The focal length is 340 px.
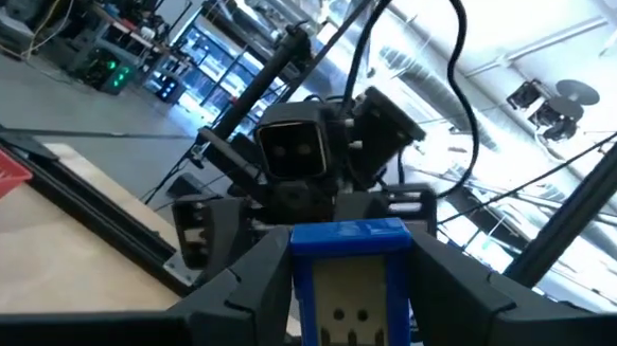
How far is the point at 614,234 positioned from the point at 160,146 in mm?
5423

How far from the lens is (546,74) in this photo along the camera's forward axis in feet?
10.11

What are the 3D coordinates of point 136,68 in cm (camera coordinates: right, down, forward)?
(-235.9, -143.7, 474.2)

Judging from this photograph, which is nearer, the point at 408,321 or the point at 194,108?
the point at 408,321

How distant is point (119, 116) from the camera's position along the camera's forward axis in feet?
13.66

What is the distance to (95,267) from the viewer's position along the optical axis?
431mm

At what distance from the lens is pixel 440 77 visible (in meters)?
4.12

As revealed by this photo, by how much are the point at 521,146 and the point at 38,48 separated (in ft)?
18.76

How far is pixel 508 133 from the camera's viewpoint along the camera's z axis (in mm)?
3961

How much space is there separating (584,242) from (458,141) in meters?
2.06

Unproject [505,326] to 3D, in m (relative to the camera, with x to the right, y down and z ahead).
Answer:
(0.032, 0.025, 0.055)

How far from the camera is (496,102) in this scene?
3864mm

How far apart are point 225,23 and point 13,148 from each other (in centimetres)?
487.9

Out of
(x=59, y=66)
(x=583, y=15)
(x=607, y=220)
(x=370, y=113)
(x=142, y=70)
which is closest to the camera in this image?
(x=370, y=113)

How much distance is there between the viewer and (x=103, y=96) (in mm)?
4391

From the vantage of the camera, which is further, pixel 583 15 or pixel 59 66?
pixel 59 66

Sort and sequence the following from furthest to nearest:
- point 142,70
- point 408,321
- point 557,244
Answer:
1. point 142,70
2. point 557,244
3. point 408,321

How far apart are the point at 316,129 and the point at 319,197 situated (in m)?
0.05

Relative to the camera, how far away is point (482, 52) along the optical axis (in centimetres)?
341.6

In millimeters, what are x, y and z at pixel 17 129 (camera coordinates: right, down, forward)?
(-2027, -302, 2409)

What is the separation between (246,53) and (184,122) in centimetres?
133.2

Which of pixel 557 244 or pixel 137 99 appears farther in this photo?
pixel 137 99

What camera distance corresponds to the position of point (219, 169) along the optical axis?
970 mm
